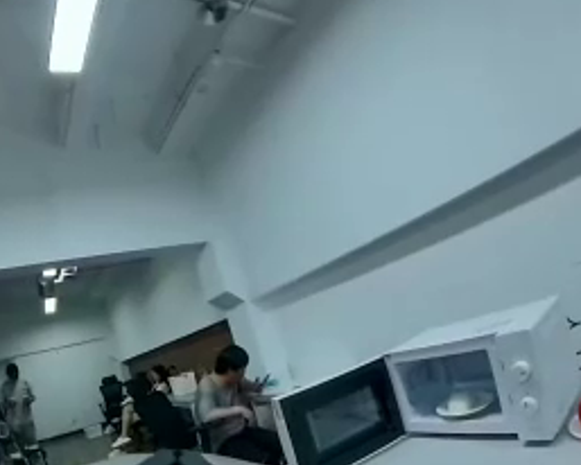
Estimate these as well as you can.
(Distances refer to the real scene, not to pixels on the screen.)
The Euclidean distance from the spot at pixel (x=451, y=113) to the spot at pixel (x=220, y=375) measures 2.01 meters.
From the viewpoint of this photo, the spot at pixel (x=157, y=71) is 2.51 meters away.
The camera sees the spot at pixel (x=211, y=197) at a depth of 3.33 meters.
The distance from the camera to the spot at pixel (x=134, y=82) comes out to 2.50 meters.
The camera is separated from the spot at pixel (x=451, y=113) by 1.69 meters.
